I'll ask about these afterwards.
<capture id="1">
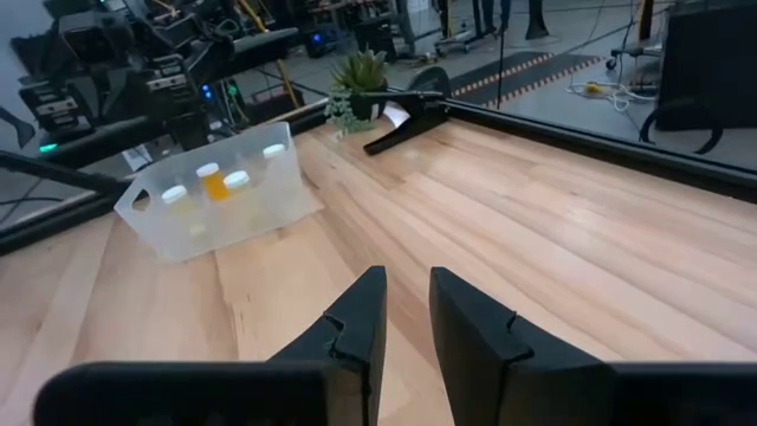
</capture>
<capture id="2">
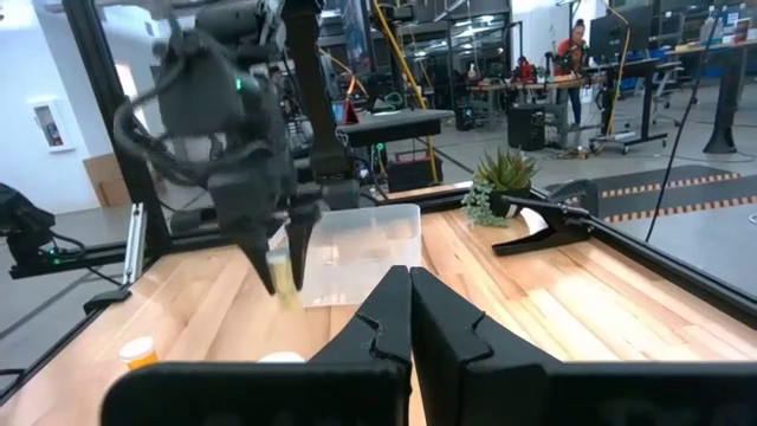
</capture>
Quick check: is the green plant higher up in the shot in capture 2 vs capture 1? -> no
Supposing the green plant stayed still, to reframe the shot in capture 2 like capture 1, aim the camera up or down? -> down
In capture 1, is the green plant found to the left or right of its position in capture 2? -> left
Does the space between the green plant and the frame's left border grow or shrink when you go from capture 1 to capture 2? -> grow
